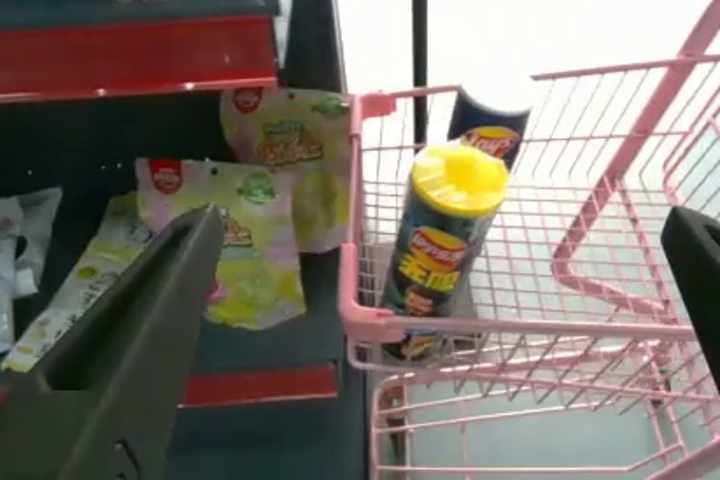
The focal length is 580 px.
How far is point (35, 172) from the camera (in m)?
0.796
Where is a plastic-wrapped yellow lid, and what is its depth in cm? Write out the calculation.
Position in the image: (458, 176)
Edge pixels: (414, 168), (505, 193)
Apparent size = √((505 − 414)² + (193 − 168)²) = 94 px
Physical size ≈ 6.5 cm
Depth = focal length × physical size / apparent size = 580 × 6.5 / 94 = 40.1 cm
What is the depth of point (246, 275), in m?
0.631
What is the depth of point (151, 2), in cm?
33.7
